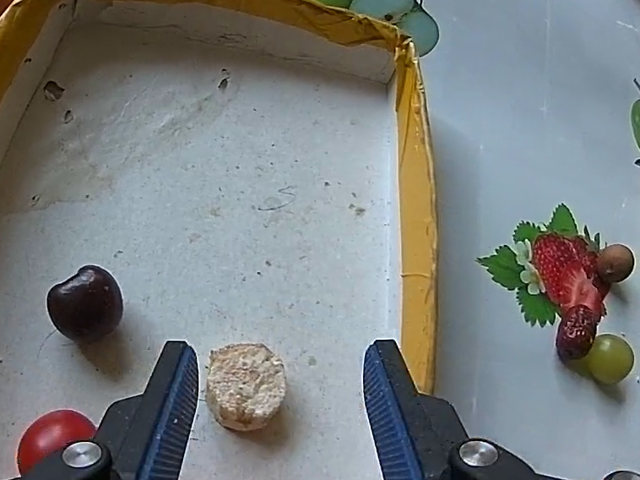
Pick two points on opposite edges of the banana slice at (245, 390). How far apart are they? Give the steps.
Physical size ~ 3.4 cm
Edges: (245, 342), (245, 433)
Apparent size = 433 - 342 = 91 px
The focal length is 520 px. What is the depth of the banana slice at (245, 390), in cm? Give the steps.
Depth = focal length * physical size / apparent size = 520 * 3.4 / 91 = 19.4 cm
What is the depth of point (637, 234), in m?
0.277
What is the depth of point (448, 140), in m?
0.272
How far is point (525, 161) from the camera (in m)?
0.278
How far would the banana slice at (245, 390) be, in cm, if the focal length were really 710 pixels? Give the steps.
Depth = focal length * physical size / apparent size = 710 * 3.4 / 91 = 26.5 cm
